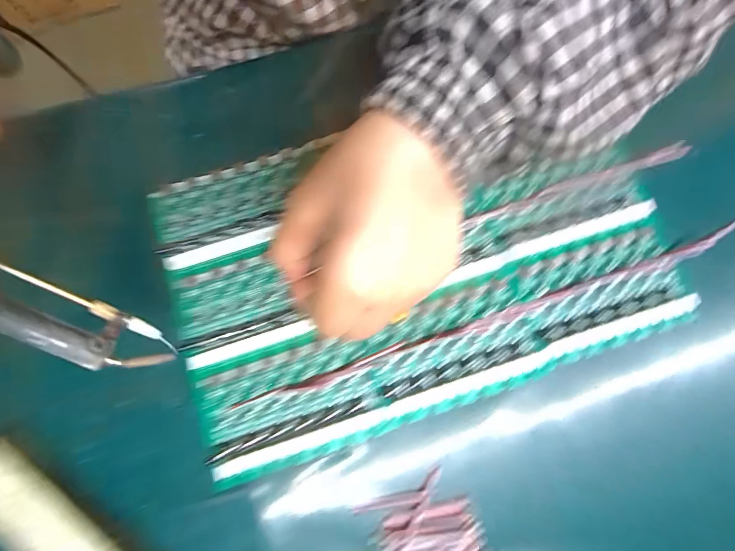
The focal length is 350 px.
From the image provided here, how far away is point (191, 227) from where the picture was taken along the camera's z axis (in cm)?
22.4

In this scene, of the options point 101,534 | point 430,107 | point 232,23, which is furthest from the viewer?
point 232,23

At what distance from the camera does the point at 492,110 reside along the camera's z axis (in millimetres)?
149

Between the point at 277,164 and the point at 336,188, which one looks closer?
the point at 336,188

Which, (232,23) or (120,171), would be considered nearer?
(120,171)

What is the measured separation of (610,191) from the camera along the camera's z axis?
228 mm

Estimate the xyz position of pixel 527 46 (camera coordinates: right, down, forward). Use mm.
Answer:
(66, -95, 144)

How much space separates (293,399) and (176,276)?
0.11 meters

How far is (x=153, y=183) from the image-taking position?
231 millimetres

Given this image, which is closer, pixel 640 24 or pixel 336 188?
pixel 336 188

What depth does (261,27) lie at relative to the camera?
247mm

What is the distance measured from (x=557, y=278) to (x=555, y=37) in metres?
0.13

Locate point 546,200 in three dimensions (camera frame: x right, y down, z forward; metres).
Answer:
(0.117, -0.049, 0.227)

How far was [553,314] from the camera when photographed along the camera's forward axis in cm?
21.7

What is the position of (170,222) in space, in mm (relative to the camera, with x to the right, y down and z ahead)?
(-127, -34, 224)

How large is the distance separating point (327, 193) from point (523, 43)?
0.335 ft

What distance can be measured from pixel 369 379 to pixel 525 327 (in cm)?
10.2

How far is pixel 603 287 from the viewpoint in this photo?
0.22m

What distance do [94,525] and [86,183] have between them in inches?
7.64

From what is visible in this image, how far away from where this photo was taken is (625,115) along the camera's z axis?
0.609ft

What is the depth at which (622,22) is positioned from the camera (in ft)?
0.58

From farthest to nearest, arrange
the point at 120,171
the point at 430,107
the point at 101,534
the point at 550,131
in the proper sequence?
the point at 120,171 → the point at 101,534 → the point at 550,131 → the point at 430,107

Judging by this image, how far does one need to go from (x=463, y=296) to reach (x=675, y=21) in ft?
0.58
